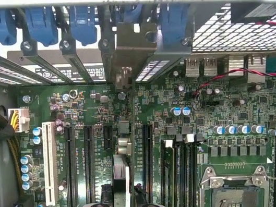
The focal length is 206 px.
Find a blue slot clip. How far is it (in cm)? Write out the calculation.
Pixel: (42, 23)
Edge pixels: (28, 29), (55, 22)
Span in pixels = √((55 - 28)² + (29 - 22)²) = 28 px
Actual span ≈ 1.3 cm
Depth = focal length · actual span / span in pixels = 206 · 1.3 / 28 = 9.6 cm
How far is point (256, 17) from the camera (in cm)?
8.4
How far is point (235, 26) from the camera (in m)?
0.121
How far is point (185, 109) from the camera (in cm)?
20.8
